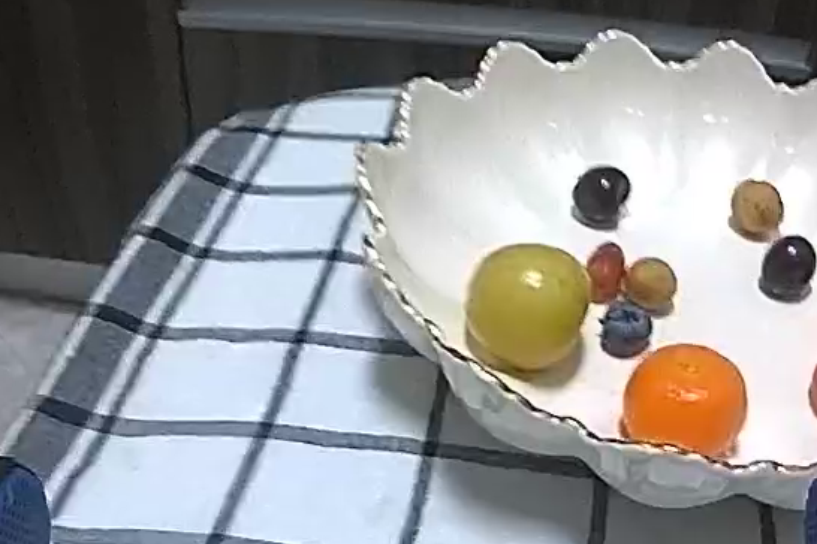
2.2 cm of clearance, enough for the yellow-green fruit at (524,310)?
No
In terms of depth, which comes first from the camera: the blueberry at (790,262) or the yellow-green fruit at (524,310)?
yellow-green fruit
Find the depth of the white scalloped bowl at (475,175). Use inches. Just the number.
16.8
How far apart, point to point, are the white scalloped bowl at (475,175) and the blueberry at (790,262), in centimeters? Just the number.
15.0
